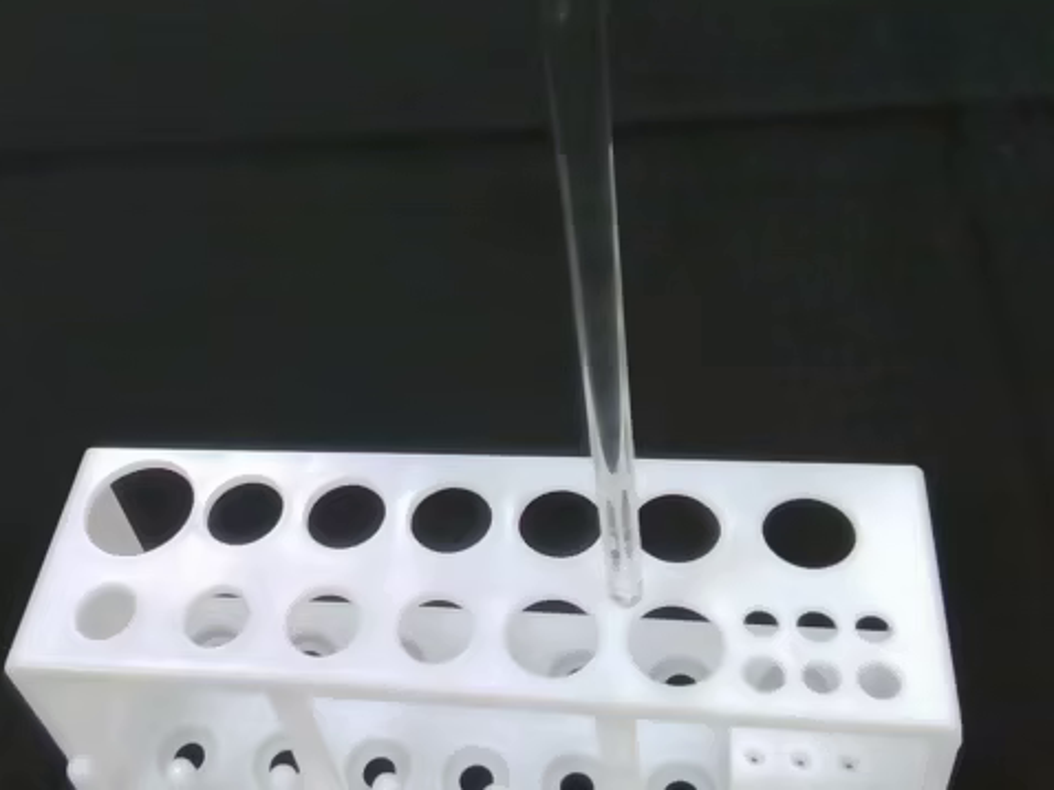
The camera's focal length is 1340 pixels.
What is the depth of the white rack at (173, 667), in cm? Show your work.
Actual span ≈ 22.9 cm
Edges: (23, 618), (944, 618)
Span in the image = 944 − 23 = 921 px
Distance from the camera = focal length × actual span / span in the image = 1340 × 22.9 / 921 = 33.3 cm
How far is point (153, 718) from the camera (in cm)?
41.8
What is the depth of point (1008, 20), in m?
0.593
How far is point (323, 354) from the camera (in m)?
0.525
